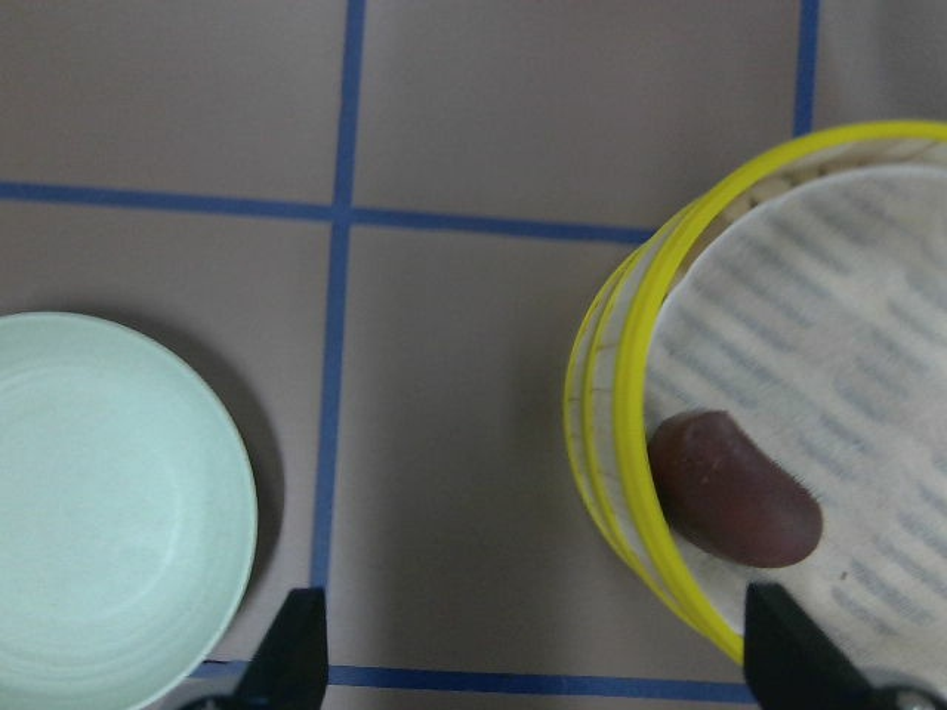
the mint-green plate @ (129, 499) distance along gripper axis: 7 in
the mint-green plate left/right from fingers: left 7 in
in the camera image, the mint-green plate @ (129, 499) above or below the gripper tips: above
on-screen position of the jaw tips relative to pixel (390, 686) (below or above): above
